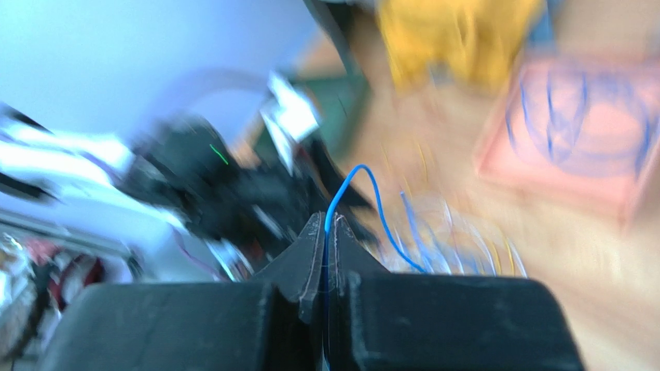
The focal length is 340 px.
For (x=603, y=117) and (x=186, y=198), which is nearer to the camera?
(x=186, y=198)

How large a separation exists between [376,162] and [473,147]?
0.156 meters

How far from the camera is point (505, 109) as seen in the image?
49.2cm

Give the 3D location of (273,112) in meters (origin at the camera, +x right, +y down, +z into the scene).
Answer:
(-0.057, -0.072, 0.333)

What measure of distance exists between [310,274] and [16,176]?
516mm

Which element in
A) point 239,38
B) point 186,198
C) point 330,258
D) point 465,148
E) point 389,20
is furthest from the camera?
point 239,38

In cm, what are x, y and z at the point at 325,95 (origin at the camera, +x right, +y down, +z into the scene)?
(-1.0, -19.3, 71.8)

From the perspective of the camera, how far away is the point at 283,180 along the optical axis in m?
0.348

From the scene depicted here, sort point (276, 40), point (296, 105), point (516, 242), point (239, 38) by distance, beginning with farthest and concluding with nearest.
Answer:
point (276, 40) → point (239, 38) → point (516, 242) → point (296, 105)

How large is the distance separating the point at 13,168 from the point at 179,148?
0.879 feet

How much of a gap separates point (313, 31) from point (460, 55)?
476mm

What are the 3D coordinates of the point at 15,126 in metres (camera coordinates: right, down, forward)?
(-0.404, -0.076, 0.419)

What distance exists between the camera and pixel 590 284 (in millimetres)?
358

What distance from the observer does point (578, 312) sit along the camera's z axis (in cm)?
35.3

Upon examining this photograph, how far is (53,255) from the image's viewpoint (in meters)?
0.900

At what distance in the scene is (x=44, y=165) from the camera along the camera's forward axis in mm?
392

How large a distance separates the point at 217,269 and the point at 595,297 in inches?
23.35

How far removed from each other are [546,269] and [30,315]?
151.0 centimetres

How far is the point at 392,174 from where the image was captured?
0.550 meters

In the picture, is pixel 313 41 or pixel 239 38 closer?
pixel 239 38

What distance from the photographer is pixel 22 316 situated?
1104mm

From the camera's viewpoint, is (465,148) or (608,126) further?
(465,148)

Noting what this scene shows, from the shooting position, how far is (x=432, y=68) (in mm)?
562
